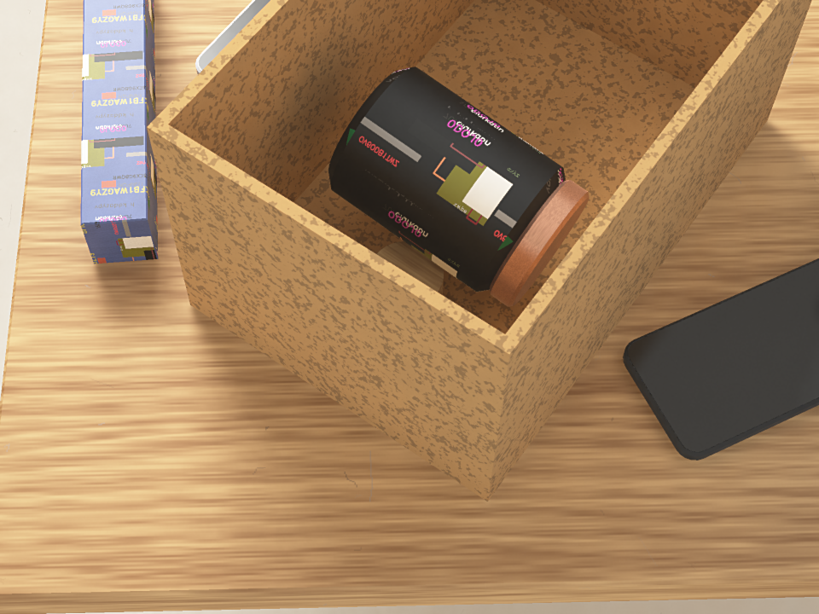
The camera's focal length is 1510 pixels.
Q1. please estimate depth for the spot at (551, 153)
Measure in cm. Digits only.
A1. 89.1

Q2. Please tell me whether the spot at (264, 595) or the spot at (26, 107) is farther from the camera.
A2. spot at (26, 107)

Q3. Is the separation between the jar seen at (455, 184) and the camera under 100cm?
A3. yes

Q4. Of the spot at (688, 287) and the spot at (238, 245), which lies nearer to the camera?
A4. spot at (238, 245)

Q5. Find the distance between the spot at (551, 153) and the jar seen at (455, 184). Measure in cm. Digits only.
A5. 14.7

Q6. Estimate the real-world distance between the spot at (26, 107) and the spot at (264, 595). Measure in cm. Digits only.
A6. 101.5

